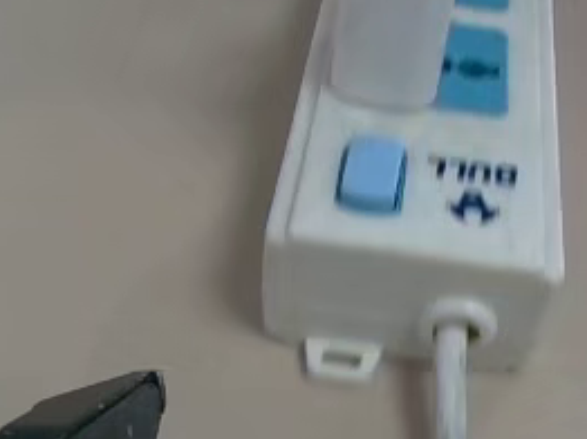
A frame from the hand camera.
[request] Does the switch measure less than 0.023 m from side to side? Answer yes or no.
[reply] Yes.
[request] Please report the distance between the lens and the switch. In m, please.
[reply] 0.167 m.
